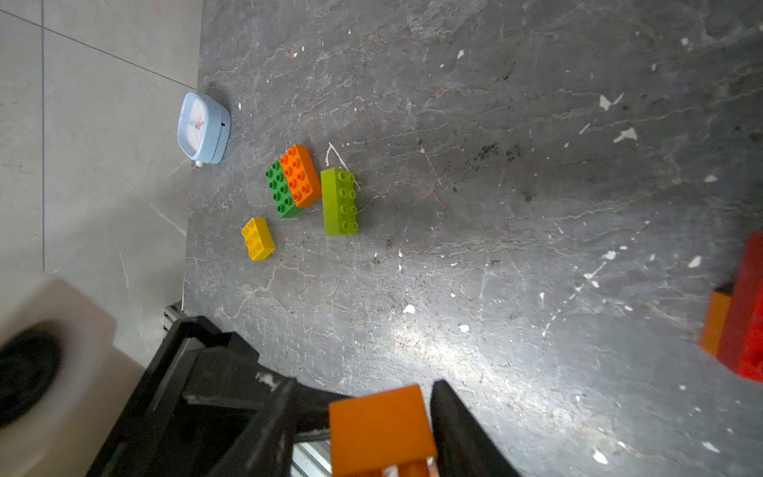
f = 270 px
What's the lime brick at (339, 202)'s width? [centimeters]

Approximately 3.5 centimeters.

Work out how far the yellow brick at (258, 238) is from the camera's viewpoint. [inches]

Approximately 14.2 inches.

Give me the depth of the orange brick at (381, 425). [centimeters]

Approximately 8.0 centimeters.

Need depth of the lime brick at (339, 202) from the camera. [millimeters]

Approximately 271 millimeters.

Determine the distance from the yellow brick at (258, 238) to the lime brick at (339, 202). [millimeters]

Approximately 153 millimeters.

